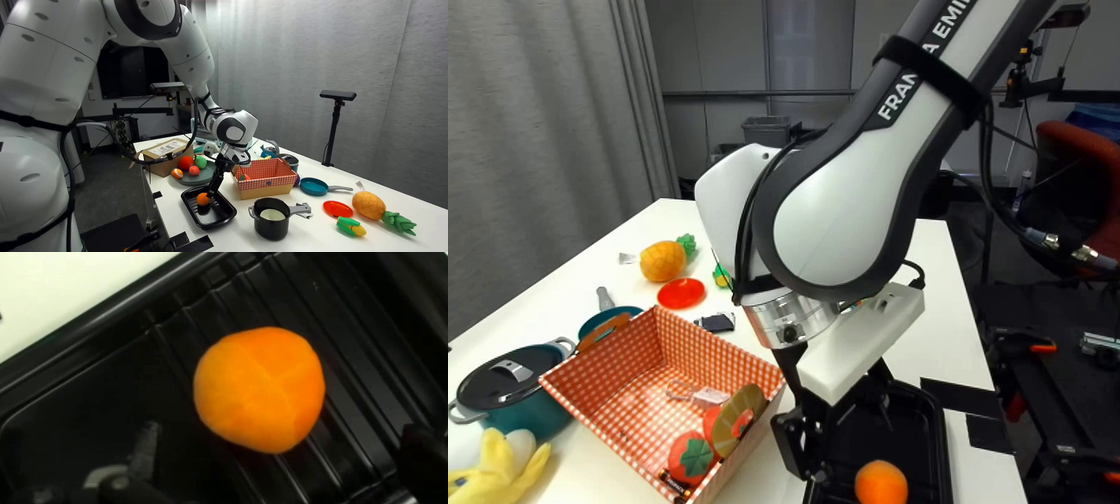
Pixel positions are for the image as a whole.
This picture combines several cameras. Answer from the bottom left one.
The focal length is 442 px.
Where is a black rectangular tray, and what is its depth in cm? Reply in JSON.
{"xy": [109, 302], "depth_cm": 20.7}
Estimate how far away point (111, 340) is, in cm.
22.2
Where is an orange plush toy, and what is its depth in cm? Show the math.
Location: (259, 390)
Edges: (196, 365), (322, 407)
Span in the image = sqrt((322 - 196)^2 + (407 - 365)^2) = 133 px
Real span: about 5.6 cm
Depth = focal length * real span / span in the image = 442 * 5.6 / 133 = 18.6 cm
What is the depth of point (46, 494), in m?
0.108
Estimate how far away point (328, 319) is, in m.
0.221
